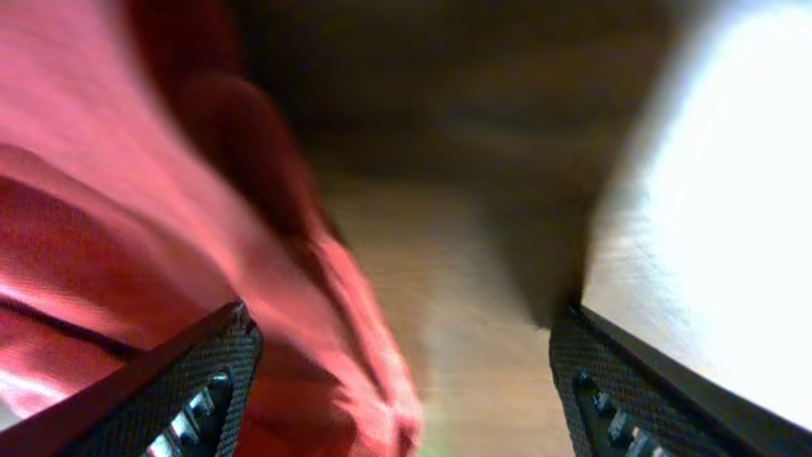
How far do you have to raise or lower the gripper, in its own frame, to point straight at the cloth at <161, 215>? You'd move 33 millimetres up.
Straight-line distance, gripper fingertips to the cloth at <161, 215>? 69 millimetres in a straight line.
